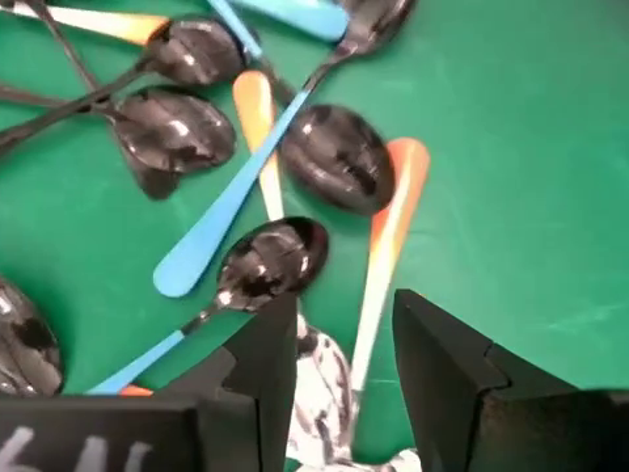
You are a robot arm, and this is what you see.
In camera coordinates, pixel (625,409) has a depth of 3.9 centimeters.
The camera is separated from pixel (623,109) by 20.3 centimeters.
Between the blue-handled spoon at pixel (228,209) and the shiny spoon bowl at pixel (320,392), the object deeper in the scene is the blue-handled spoon.
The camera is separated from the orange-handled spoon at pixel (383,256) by 19.0 centimeters.
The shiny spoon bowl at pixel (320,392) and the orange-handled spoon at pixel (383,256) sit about 6.4 centimeters from each other.
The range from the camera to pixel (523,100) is 20.4 centimeters.
